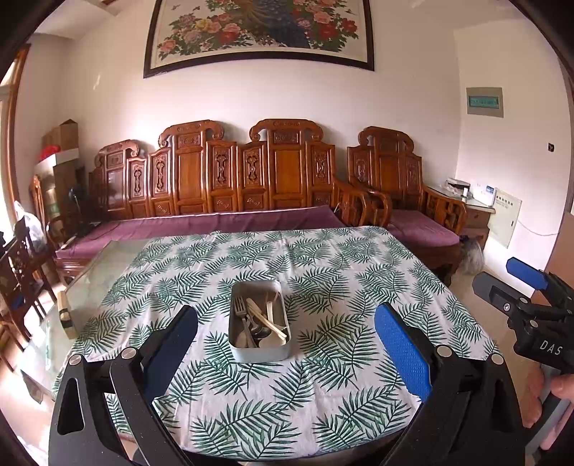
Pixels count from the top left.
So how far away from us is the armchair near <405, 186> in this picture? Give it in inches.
61.8
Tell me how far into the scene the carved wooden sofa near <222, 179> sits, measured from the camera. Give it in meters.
1.452
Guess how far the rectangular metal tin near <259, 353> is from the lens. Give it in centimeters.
37.3
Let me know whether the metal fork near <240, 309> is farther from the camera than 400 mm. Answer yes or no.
yes
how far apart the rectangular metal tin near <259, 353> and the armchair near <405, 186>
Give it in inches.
67.3
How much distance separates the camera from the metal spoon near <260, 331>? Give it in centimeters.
44.4
